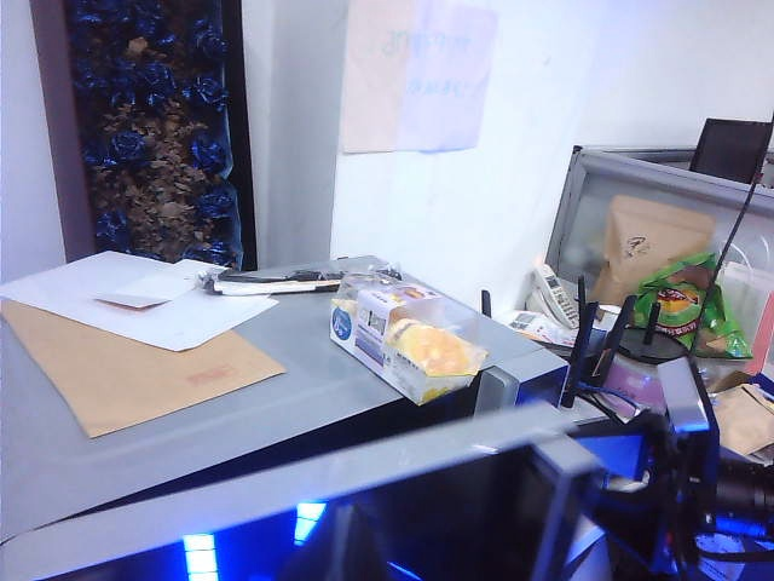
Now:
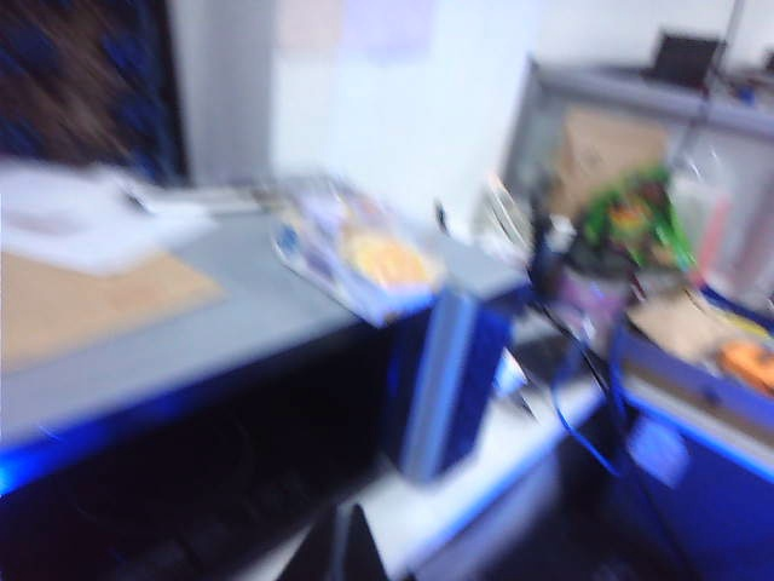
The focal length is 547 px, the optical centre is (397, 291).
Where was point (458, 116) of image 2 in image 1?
[505, 203]
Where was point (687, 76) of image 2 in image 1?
[737, 163]
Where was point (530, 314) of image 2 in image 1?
[575, 396]
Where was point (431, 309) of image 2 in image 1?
[471, 388]
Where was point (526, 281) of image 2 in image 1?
[564, 364]
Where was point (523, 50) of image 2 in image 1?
[567, 142]
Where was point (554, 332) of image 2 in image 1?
[602, 416]
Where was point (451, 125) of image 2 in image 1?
[498, 211]
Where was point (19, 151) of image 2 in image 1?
[112, 236]
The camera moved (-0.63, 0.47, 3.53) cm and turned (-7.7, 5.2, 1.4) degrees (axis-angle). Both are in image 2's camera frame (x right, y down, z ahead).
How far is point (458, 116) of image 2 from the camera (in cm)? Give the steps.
In image 1: (505, 203)
Lens distortion: small
Corrected for the turn = (505, 203) rotated by (7.7, -5.2, -1.4) degrees = (454, 125)
Disparity in y = 125 - 116 = 9 px, too small to triangulate
Depth ≈ 101.3 cm
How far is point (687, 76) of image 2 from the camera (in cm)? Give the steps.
In image 1: (737, 163)
Lens distortion: small
Corrected for the turn = (737, 163) rotated by (7.7, -5.2, -1.4) degrees = (680, 83)
Disparity in x = 680 - 687 = -7 px, too small to triangulate
Depth ≈ 152.5 cm
